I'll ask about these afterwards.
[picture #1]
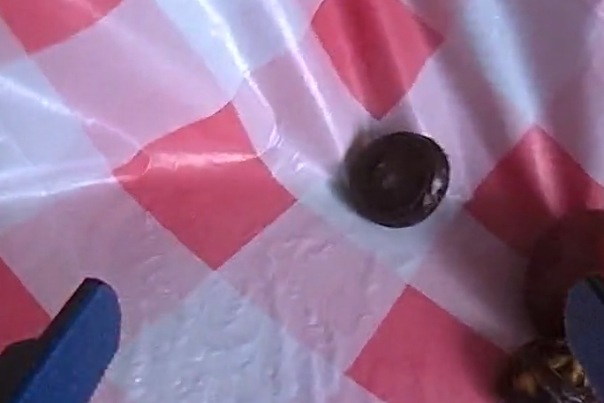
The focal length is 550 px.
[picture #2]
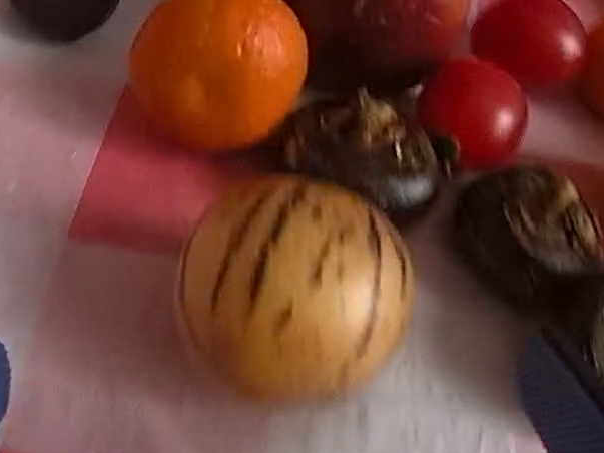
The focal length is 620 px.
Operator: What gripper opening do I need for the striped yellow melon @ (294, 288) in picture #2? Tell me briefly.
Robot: My estimate is 4.3 centimetres.
